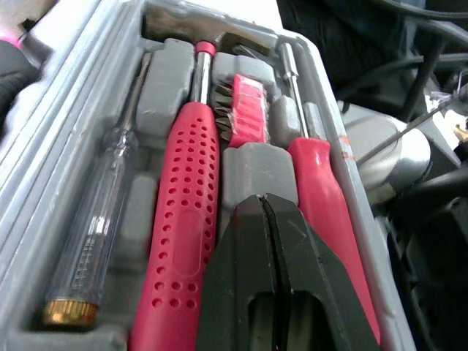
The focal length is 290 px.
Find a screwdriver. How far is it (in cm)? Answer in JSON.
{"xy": [322, 204], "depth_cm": 10.5}
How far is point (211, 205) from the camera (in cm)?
9.9
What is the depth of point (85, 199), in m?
0.089
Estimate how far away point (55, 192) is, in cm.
8.1
